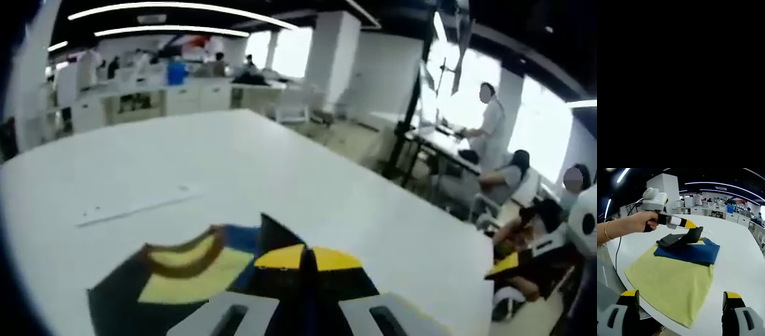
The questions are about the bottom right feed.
From the lens, the blue sleeve panel at column 690, row 253 is about 33.5 cm away.
The z-distance from the camera to point column 685, row 233 is 52.5 cm.
Out of point column 629, row 222 and point column 617, row 238, the one further from the camera is point column 617, row 238.
Measured in 3D, the distance from point column 617, row 238 to the blue sleeve panel at column 690, row 253 is 102.1 cm.
From point column 688, row 224 to point column 676, row 294 it is 21.8 cm.
